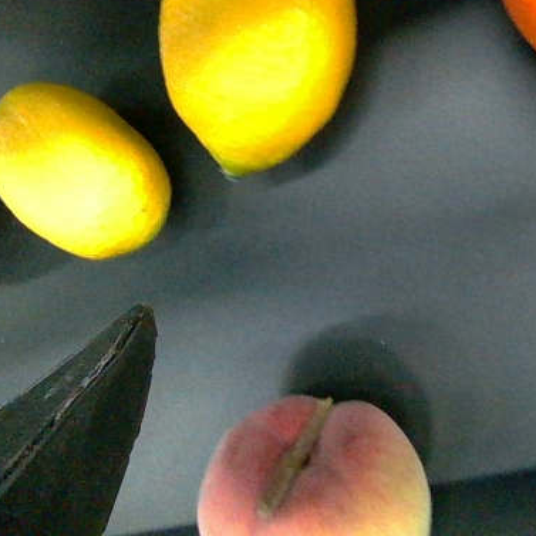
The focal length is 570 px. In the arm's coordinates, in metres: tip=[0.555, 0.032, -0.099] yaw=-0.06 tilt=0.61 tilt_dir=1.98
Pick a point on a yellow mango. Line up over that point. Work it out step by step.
Yellow mango: pixel (258, 24)
Where the gripper would land: (448, 269)
Offset right in the picture: about -0.049 m
Offset up in the picture: about 0.074 m
Picture right, in the arm's axes = (cos(yaw), sin(yaw)) = (cos(-0.06), sin(-0.06)) = (0.998, -0.060)
Picture up, in the arm's axes = (-sin(yaw), cos(yaw)) = (0.060, 0.998)
Move = offset right * picture right + offset up * picture up = -0.049 * (0.998, -0.060) + 0.074 * (0.060, 0.998) = (-0.044, 0.077) m
Goal = tip + move = (0.555, 0.032) + (-0.044, 0.077) = (0.511, 0.109) m
Length of the move = sqrt((-0.044)^2 + 0.077^2) = 0.089 m
Already lined up (within 0.02 m)? 0.089 >= 0.02, so no
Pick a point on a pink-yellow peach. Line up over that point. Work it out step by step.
Pink-yellow peach: pixel (314, 472)
Where the gripper would land: (448, 269)
Offset right in the picture: about -0.037 m
Offset up in the picture: about -0.063 m
Picture right, in the arm's axes = (cos(yaw), sin(yaw)) = (cos(-0.06), sin(-0.06)) = (0.998, -0.060)
Picture up, in the arm's axes = (-sin(yaw), cos(yaw)) = (0.060, 0.998)
Move = offset right * picture right + offset up * picture up = -0.037 * (0.998, -0.060) + (-0.063) * (0.060, 0.998) = (-0.041, -0.061) m
Goal = tip + move = (0.555, 0.032) + (-0.041, -0.061) = (0.514, -0.029) m
Length of the move = sqrt((-0.041)^2 + (-0.061)^2) = 0.073 m
Already lined up (within 0.02 m)? 0.073 >= 0.02, so no
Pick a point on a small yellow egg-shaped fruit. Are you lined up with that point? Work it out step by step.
Small yellow egg-shaped fruit: pixel (77, 171)
Where the gripper would land: (448, 269)
Offset right in the picture: about -0.126 m
Offset up in the picture: about 0.033 m
Picture right, in the arm's axes = (cos(yaw), sin(yaw)) = (cos(-0.06), sin(-0.06)) = (0.998, -0.060)
Picture up, in the arm's axes = (-sin(yaw), cos(yaw)) = (0.060, 0.998)
Move = offset right * picture right + offset up * picture up = -0.126 * (0.998, -0.060) + 0.033 * (0.060, 0.998) = (-0.124, 0.040) m
Goal = tip + move = (0.555, 0.032) + (-0.124, 0.040) = (0.431, 0.072) m
Length of the move = sqrt((-0.124)^2 + 0.040^2) = 0.130 m
Lined up (within 0.02 m)? 0.130 >= 0.02, so no
